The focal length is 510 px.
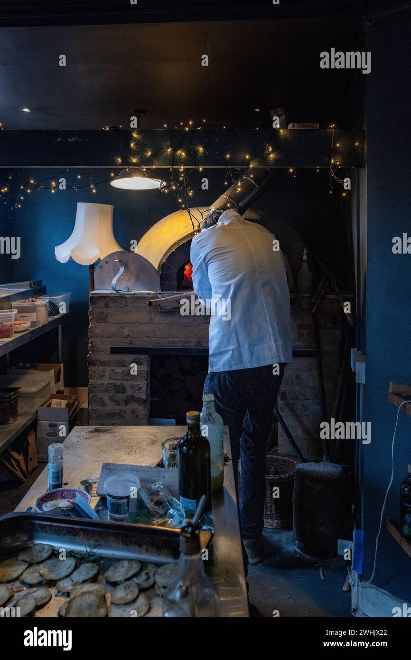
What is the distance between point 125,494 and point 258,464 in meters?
1.63

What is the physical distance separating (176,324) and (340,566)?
84.2 inches

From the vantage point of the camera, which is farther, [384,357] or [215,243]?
[215,243]

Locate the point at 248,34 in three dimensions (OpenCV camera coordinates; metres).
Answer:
(0.23, -1.57, 2.69)

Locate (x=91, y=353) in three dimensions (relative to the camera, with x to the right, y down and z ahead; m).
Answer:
(-0.96, 0.20, 4.26)

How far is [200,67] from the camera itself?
3.21 m

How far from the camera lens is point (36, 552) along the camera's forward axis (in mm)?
1238

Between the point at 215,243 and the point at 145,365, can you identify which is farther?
the point at 145,365

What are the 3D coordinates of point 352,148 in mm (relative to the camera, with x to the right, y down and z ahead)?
(746, -922, 2568)

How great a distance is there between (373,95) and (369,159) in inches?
11.8

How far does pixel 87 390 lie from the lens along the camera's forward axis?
5.56 meters

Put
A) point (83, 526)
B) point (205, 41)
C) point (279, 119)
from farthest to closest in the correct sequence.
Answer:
point (279, 119)
point (205, 41)
point (83, 526)

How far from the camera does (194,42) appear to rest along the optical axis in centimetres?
279

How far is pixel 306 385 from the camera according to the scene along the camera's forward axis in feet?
12.7

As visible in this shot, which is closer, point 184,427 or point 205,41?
point 184,427

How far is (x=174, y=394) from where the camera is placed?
14.6ft

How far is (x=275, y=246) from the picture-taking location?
306 cm

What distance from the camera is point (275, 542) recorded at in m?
3.24

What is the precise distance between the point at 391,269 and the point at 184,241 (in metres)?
2.29

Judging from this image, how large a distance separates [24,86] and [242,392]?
2.71m

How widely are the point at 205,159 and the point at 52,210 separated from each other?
10.5 feet

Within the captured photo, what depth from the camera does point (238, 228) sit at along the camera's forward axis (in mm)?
3006
